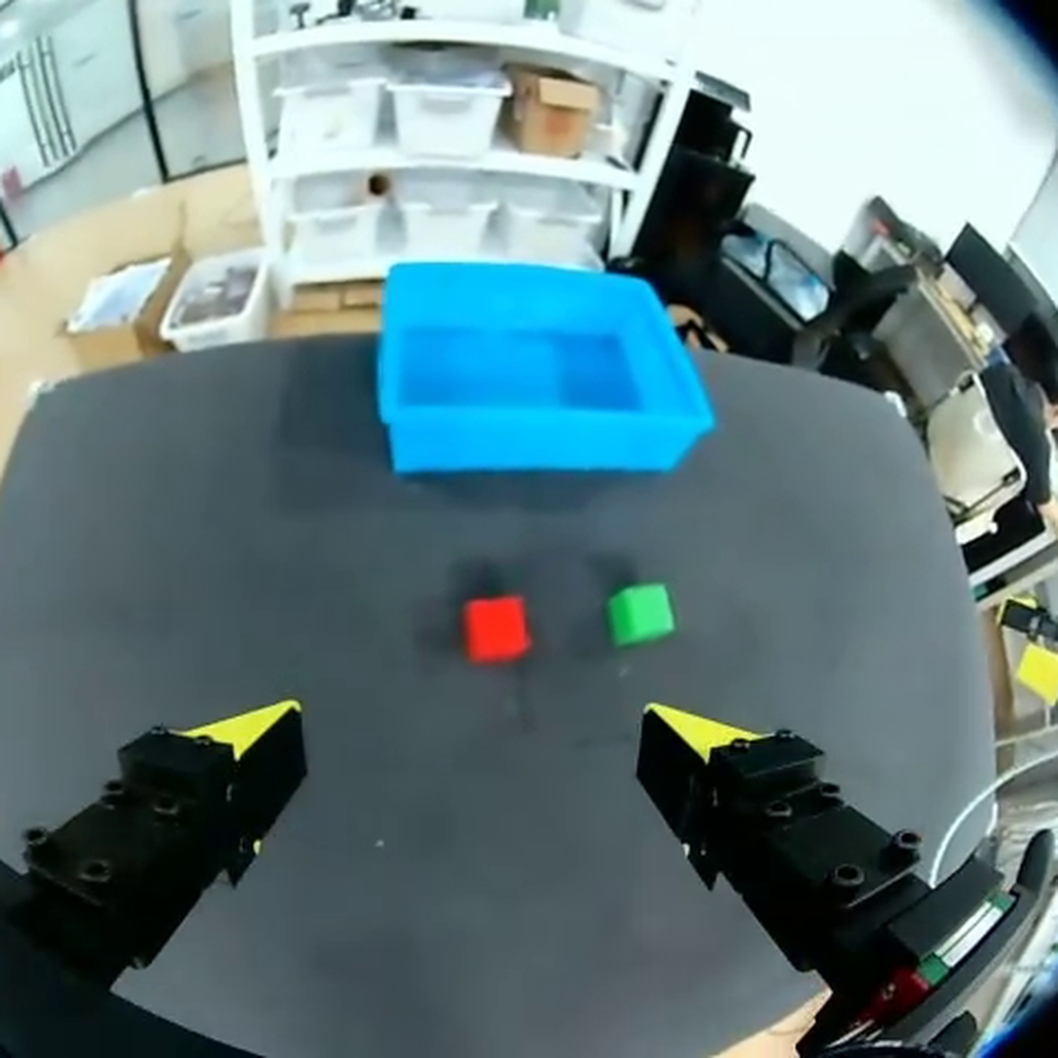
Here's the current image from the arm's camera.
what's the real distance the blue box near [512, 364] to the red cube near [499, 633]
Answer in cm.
Roughly 24 centimetres.
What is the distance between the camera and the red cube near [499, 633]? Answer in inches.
That's 10 inches.
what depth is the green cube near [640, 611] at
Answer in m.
I'd estimate 0.27 metres.
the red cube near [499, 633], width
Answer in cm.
It measures about 4 centimetres.
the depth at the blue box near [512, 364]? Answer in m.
It's about 0.38 metres away.
